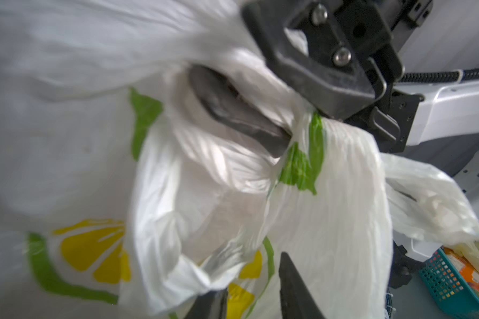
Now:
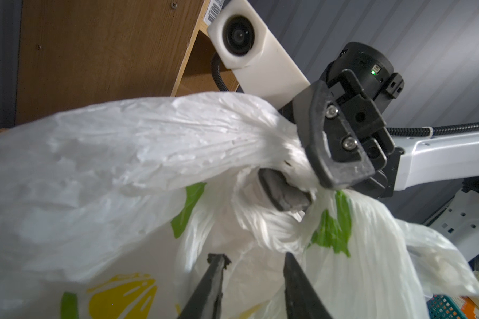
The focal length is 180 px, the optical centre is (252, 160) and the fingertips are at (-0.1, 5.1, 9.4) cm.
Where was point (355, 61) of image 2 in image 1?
out of view
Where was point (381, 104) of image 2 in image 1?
[399, 35]
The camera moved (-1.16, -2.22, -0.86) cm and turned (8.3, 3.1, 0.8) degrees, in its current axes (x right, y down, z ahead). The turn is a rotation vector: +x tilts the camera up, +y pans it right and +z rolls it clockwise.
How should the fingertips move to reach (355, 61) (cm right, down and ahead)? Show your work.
Match in image 1: out of view, so can't triangulate
Depth ~ 17.9 cm
Right of the camera ~ 10.2 cm
Down from the camera ~ -9.3 cm
From the fingertips = (right, down, depth) - fingertips = (10.2, -9.3, 17.9) - (-0.1, 5.1, 9.4) = (10.3, -14.4, 8.5) cm
Between the fingers? no
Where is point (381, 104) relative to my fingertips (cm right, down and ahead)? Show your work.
Match in image 1: (399, 35)
Lens distortion: small, but non-square pixels can throw off triangulation
Depth ~ 19.5 cm
Right of the camera ~ 14.0 cm
Down from the camera ~ -5.7 cm
From the fingertips = (right, down, depth) - fingertips = (14.0, -5.7, 19.5) - (-0.1, 5.1, 9.4) = (14.1, -10.8, 10.1) cm
Between the fingers? no
